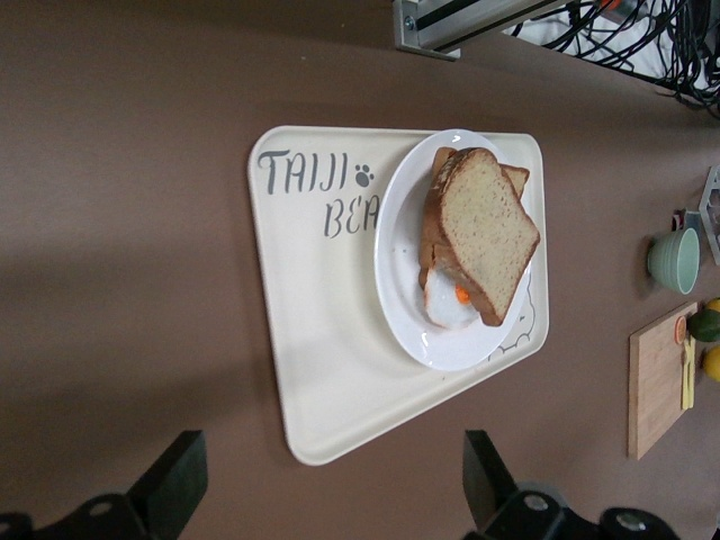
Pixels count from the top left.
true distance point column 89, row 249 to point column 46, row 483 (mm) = 135
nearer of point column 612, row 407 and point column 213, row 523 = point column 213, row 523
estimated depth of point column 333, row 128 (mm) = 344
